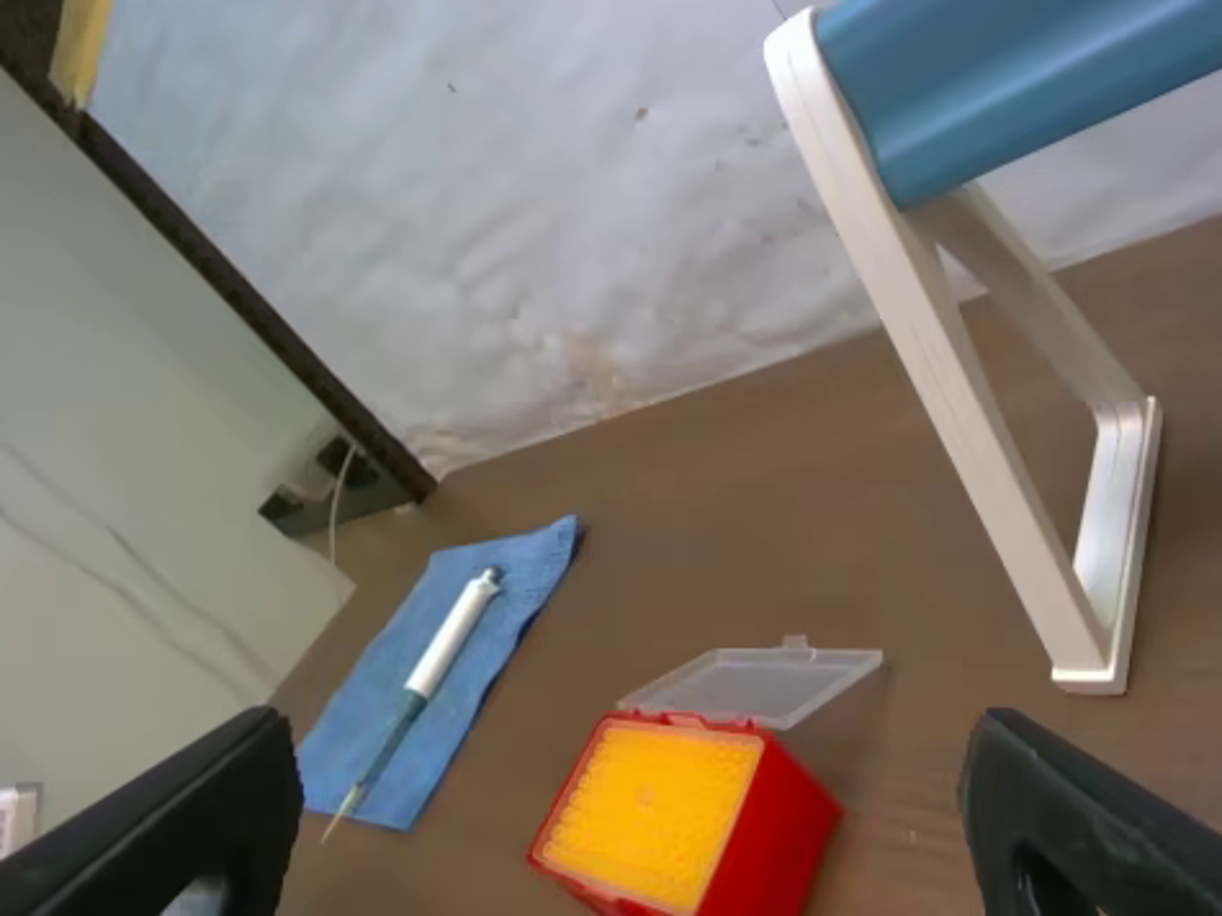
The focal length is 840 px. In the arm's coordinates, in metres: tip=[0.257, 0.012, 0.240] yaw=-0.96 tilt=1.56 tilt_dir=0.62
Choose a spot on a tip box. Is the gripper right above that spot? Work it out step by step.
Tip box: at (672, 793)
Where the gripper would land: below the picture
Offset right in the picture ≈ -0.137 m
Offset up in the picture ≈ 0.193 m
Picture right, in the arm's axes = (cos(yaw), sin(yaw)) = (cos(-0.96), sin(-0.96)) = (0.574, -0.819)
Picture up, in the arm's axes = (-sin(yaw), cos(yaw)) = (0.819, 0.574)
Move = offset right * picture right + offset up * picture up = -0.137 * (0.574, -0.819) + 0.193 * (0.819, 0.574) = (0.079, 0.223) m
Goal = tip + move = (0.257, 0.012) + (0.079, 0.223) = (0.336, 0.235) m
Distance to move = sqrt(0.079^2 + 0.223^2) = 0.237 m
Lined up (within 0.02 m)? 0.237 >= 0.02, so no
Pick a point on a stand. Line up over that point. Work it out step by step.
Stand: at (981, 274)
Where the gripper would land: below the picture
Offset right in the picture ≈ 0.098 m
Offset up in the picture ≈ 0.289 m
Picture right, in the arm's axes = (cos(yaw), sin(yaw)) = (cos(-0.96), sin(-0.96)) = (0.574, -0.819)
Picture up, in the arm's axes = (-sin(yaw), cos(yaw)) = (0.819, 0.574)
Move = offset right * picture right + offset up * picture up = 0.098 * (0.574, -0.819) + 0.289 * (0.819, 0.574) = (0.293, 0.086) m
Goal = tip + move = (0.257, 0.012) + (0.293, 0.086) = (0.550, 0.098) m
Distance to move = sqrt(0.293^2 + 0.086^2) = 0.305 m
Lined up already (within 0.02 m)? 0.305 >= 0.02, so no
